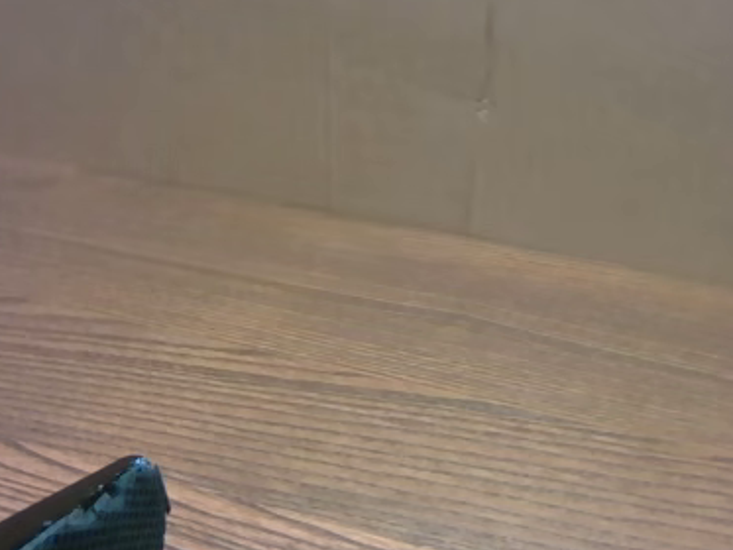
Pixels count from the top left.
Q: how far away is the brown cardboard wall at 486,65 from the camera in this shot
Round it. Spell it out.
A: fifty-five centimetres
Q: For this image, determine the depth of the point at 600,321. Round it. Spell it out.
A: fifty centimetres
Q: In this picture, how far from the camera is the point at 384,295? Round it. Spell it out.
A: fifty-two centimetres
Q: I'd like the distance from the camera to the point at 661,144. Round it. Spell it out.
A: fifty-three centimetres
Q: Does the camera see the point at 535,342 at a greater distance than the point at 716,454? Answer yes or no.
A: yes
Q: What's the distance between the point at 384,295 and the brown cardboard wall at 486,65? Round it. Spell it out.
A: twenty-two centimetres
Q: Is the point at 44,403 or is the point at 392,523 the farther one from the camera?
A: the point at 44,403
